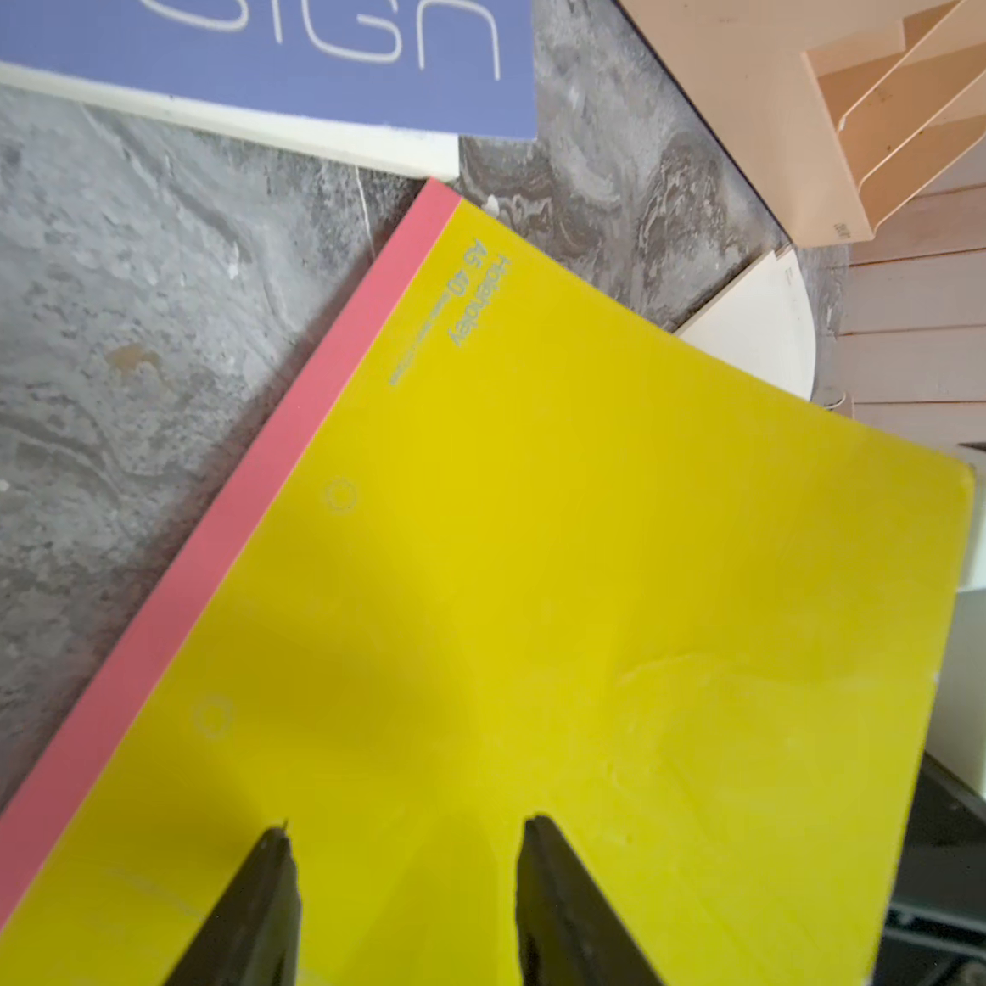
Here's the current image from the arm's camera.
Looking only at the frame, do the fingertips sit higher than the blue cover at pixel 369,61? No
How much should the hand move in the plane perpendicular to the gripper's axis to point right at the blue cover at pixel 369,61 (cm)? Left by 0.8 centimetres, then up by 11.5 centimetres
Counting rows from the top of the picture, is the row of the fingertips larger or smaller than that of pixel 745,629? Larger
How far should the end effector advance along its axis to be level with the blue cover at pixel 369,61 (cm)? Around 9.0 centimetres
